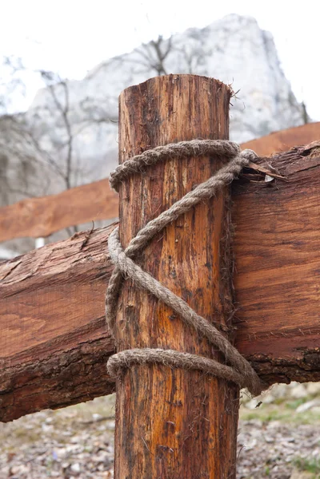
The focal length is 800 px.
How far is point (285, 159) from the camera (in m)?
0.82
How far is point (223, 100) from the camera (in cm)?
81.2
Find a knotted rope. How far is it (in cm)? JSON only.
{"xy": [161, 290], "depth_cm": 78.1}
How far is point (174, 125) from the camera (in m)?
0.80
